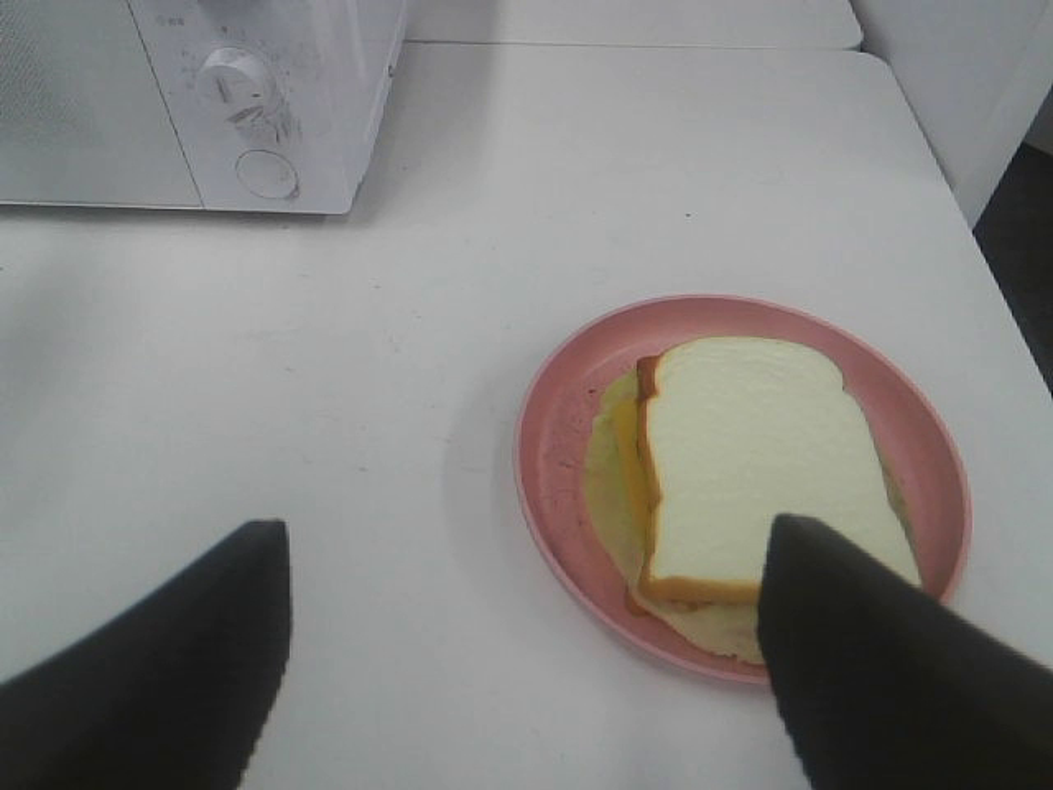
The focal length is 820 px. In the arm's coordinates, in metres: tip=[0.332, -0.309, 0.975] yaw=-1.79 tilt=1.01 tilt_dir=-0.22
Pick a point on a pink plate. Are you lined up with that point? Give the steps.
Pink plate: pixel (560, 387)
Where the gripper would land if lowered straight down: below the image
Offset right in the image ≈ 0.025 m
Offset up in the image ≈ 0.201 m
Image right, in the arm's axes = (cos(yaw), sin(yaw)) = (cos(-1.79), sin(-1.79)) = (-0.217, -0.976)
Image up, in the arm's axes = (-sin(yaw), cos(yaw)) = (0.976, -0.217)
Move = offset right × image right + offset up × image up = 0.025 × (-0.217, -0.976) + 0.201 × (0.976, -0.217) = (0.191, -0.068) m
Goal = tip + move = (0.332, -0.309) + (0.191, -0.068) = (0.523, -0.377) m
Distance to move = √(0.191² + (-0.068)²) = 0.203 m
Lined up (within 0.02 m)? 0.203 ≥ 0.02, so no
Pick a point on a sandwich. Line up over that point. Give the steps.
Sandwich: pixel (747, 479)
Where the gripper would land if lowered straight down: below the image
Offset right in the image ≈ 0.101 m
Offset up in the image ≈ 0.126 m
Image right, in the arm's axes = (cos(yaw), sin(yaw)) = (cos(-1.79), sin(-1.79)) = (-0.217, -0.976)
Image up, in the arm's axes = (-sin(yaw), cos(yaw)) = (0.976, -0.217)
Move = offset right × image right + offset up × image up = 0.101 × (-0.217, -0.976) + 0.126 × (0.976, -0.217) = (0.101, -0.126) m
Goal = tip + move = (0.332, -0.309) + (0.101, -0.126) = (0.433, -0.435) m
Distance to move = √(0.101² + (-0.126)²) = 0.161 m
Lined up before moving (within 0.02 m)? 0.161 ≥ 0.02, so no
